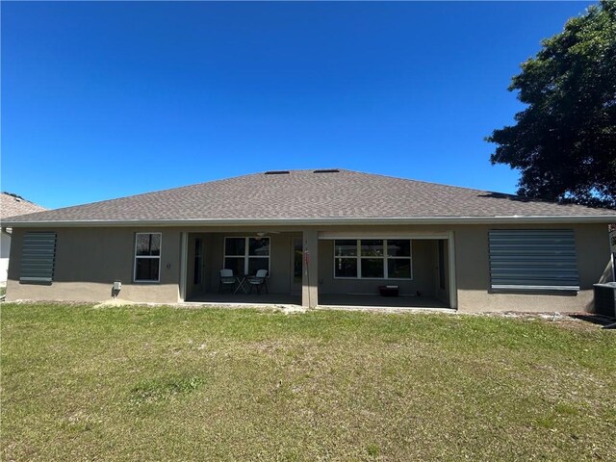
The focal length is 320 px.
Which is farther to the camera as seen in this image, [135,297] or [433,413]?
[135,297]

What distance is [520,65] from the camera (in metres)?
13.3

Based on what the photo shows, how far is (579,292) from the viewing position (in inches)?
321

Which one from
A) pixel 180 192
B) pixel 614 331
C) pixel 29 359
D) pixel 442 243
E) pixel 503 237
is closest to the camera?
pixel 29 359

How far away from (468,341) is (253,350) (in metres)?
3.97

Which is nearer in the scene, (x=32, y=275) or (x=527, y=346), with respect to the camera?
(x=527, y=346)

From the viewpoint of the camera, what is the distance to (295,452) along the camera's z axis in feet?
9.02

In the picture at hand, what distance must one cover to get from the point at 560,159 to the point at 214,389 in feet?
50.9

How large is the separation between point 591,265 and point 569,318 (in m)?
1.58

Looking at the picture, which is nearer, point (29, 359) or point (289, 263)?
point (29, 359)

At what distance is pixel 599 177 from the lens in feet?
43.0

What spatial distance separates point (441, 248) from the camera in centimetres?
1067

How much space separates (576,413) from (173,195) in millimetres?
12739

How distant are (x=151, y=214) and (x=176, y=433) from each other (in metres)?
8.43

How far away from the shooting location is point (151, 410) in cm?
347

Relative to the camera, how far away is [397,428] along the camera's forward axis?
312 centimetres

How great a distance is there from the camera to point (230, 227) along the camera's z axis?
9.73m

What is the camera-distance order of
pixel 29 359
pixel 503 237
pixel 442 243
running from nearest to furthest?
pixel 29 359 < pixel 503 237 < pixel 442 243

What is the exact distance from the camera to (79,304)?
9742mm

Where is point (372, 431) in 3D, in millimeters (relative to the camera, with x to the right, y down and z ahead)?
(626, 1935, 3086)

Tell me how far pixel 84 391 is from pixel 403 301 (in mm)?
8623

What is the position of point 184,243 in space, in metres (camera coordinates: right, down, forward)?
(-3.88, 0.38, 10.04)

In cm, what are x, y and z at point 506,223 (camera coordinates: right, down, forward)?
(524, -19, 845)
